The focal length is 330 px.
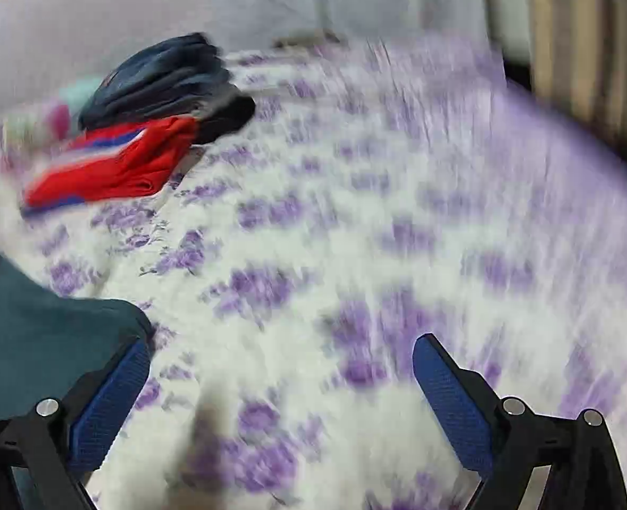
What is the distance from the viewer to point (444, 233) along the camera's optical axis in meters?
0.26

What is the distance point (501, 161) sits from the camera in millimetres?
414

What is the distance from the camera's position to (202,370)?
16.1 cm

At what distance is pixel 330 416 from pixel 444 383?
0.07m

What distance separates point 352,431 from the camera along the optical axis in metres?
0.14

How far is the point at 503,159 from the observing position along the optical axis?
41.8 centimetres

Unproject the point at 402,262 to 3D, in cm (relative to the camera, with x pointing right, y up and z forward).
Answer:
(6.5, -0.5, 23.1)

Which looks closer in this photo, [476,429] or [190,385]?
[476,429]

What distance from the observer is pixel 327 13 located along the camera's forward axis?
0.62 m

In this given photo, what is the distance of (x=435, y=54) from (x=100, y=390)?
32.10 inches

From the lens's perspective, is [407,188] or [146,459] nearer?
[146,459]

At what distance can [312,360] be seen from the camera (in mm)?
169

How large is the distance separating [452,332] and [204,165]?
1.135ft

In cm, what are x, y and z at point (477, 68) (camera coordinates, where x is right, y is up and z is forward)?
(36.7, 39.4, 56.1)

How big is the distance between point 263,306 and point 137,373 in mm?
113

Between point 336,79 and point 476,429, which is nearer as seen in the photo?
point 476,429

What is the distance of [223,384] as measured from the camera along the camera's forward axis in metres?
0.15
